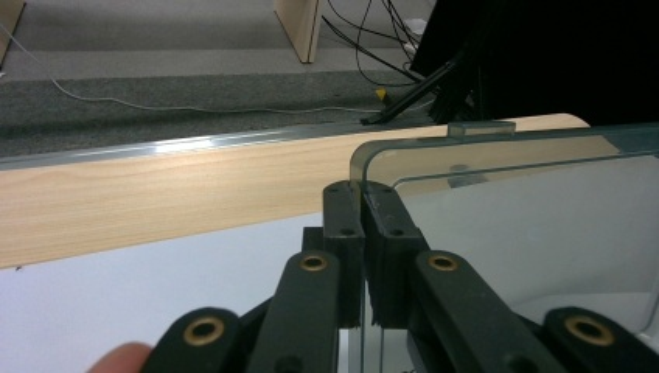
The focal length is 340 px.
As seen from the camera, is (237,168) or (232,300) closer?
(232,300)

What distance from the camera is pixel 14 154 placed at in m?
1.018

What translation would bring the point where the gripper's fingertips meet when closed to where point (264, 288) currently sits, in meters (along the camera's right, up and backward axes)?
(-0.050, -0.056, -0.099)

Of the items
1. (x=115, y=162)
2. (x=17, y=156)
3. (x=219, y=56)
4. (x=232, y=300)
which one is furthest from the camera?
(x=219, y=56)

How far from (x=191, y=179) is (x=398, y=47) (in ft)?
6.285

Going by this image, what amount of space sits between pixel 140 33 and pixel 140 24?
0.089 meters

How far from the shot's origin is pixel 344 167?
1.053ft

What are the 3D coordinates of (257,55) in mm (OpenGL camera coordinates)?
(-347, 636, -1622)

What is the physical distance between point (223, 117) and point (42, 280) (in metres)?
1.187

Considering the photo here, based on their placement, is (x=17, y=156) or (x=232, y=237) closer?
(x=232, y=237)

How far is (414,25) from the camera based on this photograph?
6.751ft

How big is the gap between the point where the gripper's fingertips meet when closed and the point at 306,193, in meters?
0.182

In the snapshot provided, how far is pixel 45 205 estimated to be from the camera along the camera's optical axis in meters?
0.241

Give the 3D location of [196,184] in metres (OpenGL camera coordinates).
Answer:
(-0.109, 0.002, -0.278)

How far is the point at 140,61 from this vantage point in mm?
1422

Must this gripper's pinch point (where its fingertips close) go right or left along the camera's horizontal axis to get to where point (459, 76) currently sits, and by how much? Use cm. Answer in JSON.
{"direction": "right", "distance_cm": 48.2}

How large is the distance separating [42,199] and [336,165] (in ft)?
0.759

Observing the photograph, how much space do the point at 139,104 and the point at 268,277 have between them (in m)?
1.288

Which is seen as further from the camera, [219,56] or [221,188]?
[219,56]

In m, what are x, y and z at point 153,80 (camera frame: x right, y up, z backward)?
(-0.714, 0.434, -1.358)

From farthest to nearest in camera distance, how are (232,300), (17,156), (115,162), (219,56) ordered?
(219,56) > (17,156) > (115,162) > (232,300)

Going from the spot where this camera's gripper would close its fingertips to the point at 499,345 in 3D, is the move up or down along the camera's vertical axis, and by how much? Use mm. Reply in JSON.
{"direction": "down", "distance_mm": 16}

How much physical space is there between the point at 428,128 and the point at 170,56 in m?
1.460

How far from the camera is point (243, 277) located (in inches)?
8.45

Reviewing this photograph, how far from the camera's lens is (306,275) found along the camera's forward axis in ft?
0.227

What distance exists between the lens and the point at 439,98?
1426 mm

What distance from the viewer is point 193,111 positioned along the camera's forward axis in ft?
4.232
